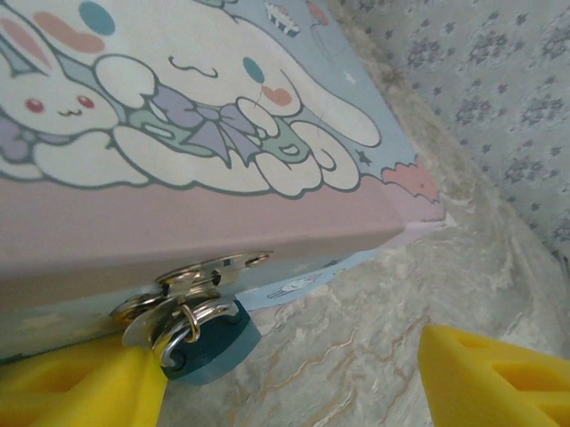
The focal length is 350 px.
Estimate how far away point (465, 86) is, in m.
0.517
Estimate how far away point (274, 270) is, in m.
0.078
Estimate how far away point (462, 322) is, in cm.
23.6
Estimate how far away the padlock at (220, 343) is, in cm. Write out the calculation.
True size: about 2.1 cm
Edges: (175, 379), (251, 319)
Apparent size = sqrt((251 - 175)^2 + (379 - 319)^2) = 97 px
Depth = focal length * true size / apparent size = 350 * 2.1 / 97 = 7.6 cm
